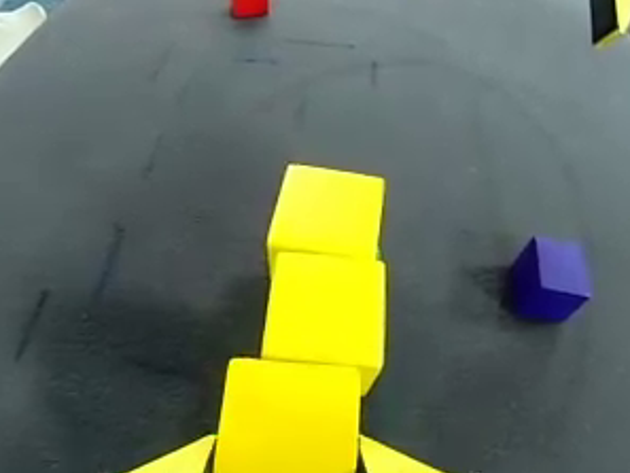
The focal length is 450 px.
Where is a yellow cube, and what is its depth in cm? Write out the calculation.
Location: (289, 416)
Edges: (219, 423), (357, 434)
Apparent size = sqrt((357 - 219)^2 + (434 - 423)^2) = 138 px
Physical size: about 3.1 cm
Distance = focal length * physical size / apparent size = 450 * 3.1 / 138 = 10.1 cm
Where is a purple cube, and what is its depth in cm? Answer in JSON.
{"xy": [548, 285], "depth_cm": 18.2}
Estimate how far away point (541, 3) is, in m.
0.394
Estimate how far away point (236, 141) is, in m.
0.268
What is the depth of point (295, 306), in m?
0.110
